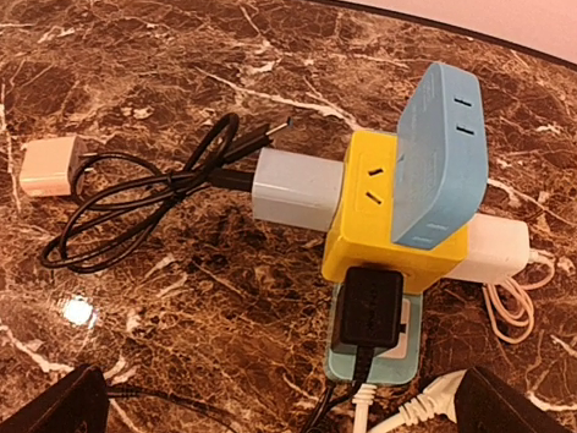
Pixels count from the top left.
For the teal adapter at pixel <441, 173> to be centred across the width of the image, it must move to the left.
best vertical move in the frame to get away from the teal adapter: down
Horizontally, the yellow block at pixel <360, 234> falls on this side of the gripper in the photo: right
